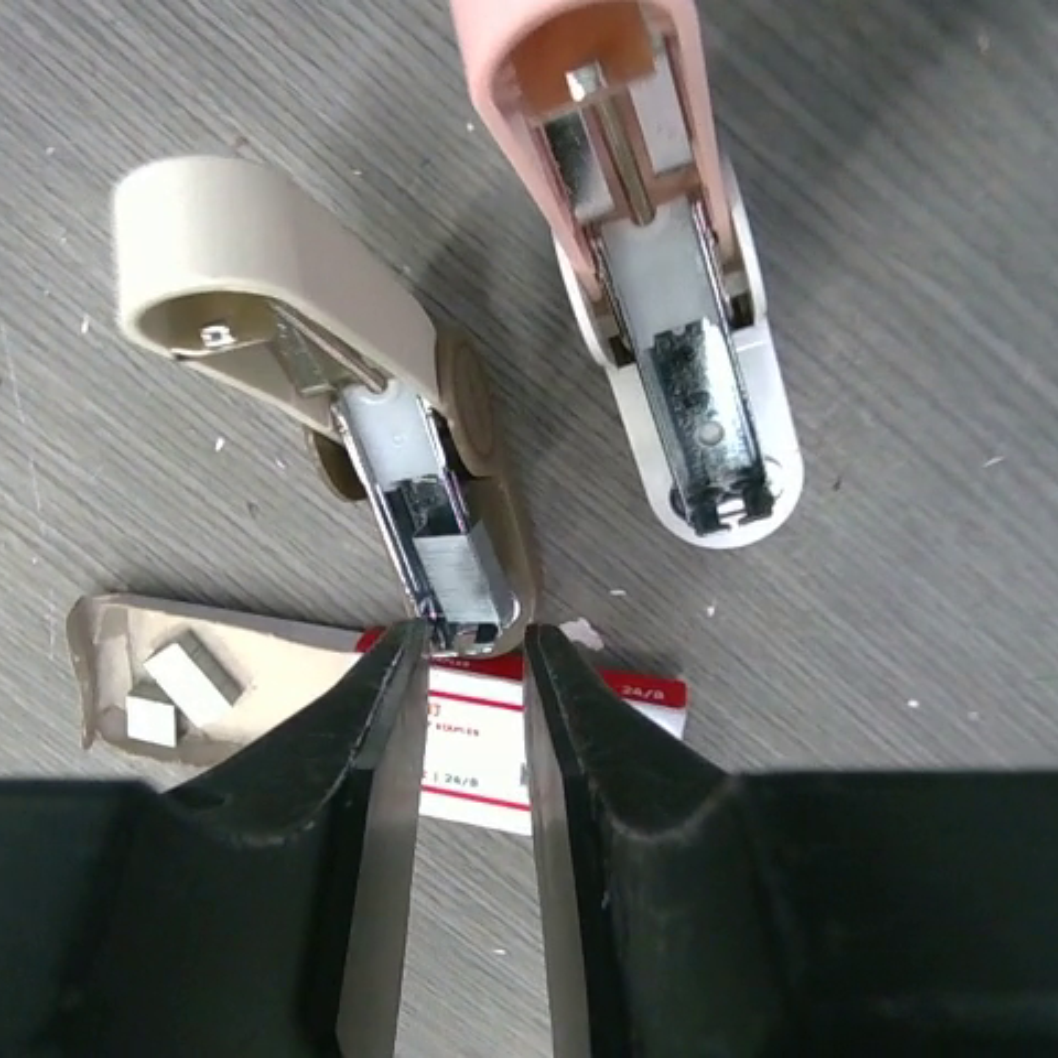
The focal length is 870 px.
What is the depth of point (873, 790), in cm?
3.5
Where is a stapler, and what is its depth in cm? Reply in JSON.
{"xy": [589, 89], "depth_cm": 8.1}
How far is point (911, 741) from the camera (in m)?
0.175
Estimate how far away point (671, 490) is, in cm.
15.4
